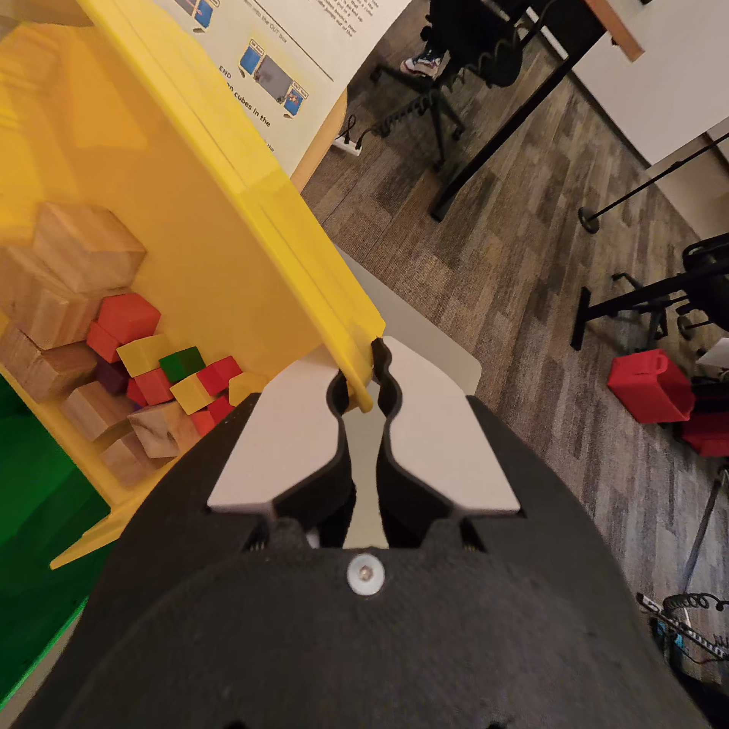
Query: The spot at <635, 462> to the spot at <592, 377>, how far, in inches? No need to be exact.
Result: 25 inches
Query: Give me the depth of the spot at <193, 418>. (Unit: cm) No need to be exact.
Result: I'd estimate 23 centimeters.
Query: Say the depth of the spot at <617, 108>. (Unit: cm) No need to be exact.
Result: It's 312 centimeters away.
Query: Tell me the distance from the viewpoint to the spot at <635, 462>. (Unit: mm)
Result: It's roughly 2066 millimeters from the lens.
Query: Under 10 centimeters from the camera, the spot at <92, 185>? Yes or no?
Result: No.
